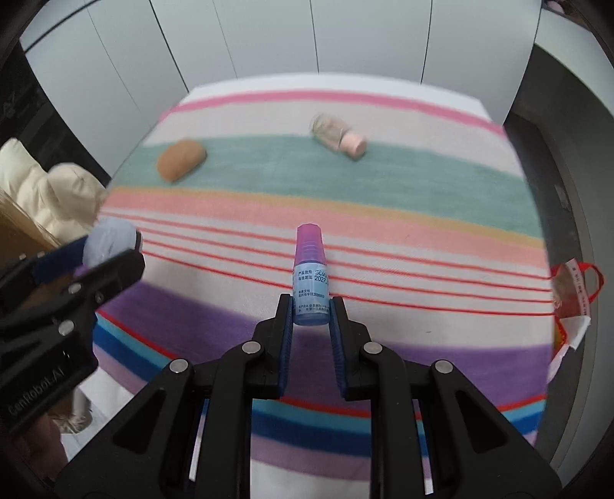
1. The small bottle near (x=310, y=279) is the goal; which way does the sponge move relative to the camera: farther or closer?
closer
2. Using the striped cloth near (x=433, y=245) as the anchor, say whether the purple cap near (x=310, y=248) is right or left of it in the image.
left
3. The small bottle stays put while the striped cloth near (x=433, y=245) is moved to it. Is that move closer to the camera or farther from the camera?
closer
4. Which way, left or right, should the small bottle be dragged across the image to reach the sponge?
left
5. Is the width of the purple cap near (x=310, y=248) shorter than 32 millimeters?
yes
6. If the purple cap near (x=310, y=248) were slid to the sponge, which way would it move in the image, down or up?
up
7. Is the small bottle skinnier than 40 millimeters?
yes
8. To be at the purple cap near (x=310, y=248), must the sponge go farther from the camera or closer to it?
closer
